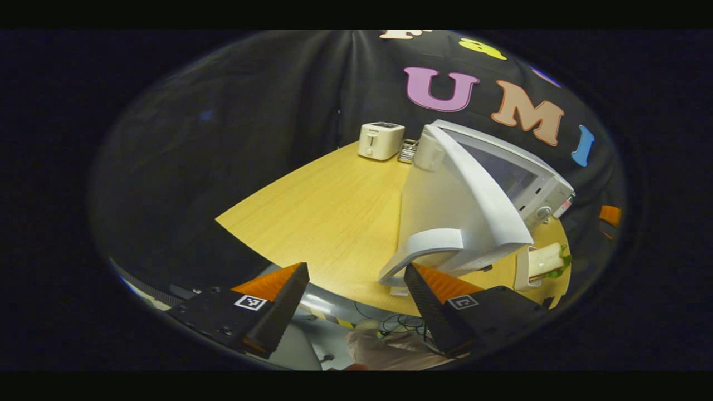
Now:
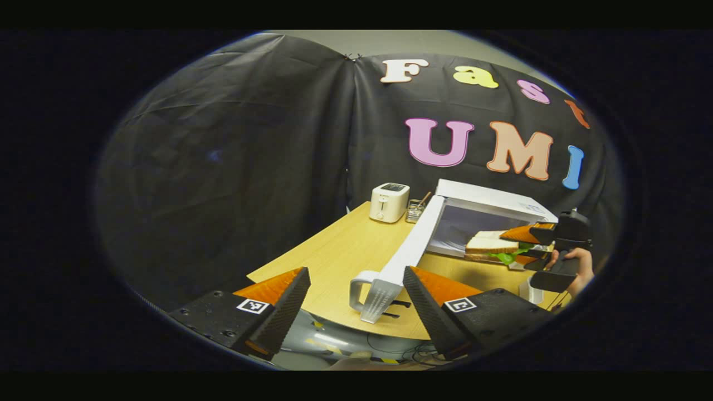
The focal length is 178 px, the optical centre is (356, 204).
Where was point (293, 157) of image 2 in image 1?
[277, 94]
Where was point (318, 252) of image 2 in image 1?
[293, 188]
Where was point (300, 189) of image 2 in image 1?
[284, 127]
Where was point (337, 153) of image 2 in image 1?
[327, 92]
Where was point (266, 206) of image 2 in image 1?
[246, 144]
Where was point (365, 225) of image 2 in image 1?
[352, 162]
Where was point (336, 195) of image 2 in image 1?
[325, 134]
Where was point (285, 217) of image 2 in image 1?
[266, 156]
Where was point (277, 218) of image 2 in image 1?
[258, 157]
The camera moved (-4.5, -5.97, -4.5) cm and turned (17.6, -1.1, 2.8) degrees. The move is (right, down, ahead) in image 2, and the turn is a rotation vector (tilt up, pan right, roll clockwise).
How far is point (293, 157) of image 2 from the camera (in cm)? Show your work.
In image 1: (277, 94)
Lens distortion: too large to triangulate
Depth by eye: about 62.4 cm
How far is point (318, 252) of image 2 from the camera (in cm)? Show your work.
In image 1: (293, 188)
Lens distortion: too large to triangulate
Depth by eye: about 52.8 cm
